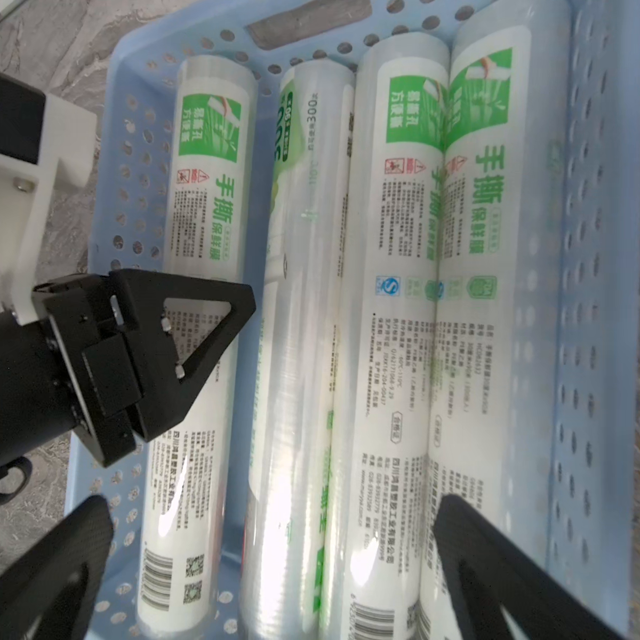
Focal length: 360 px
**How far apart are the jaw tips and the light-blue basket at x=578, y=527?**
105 millimetres

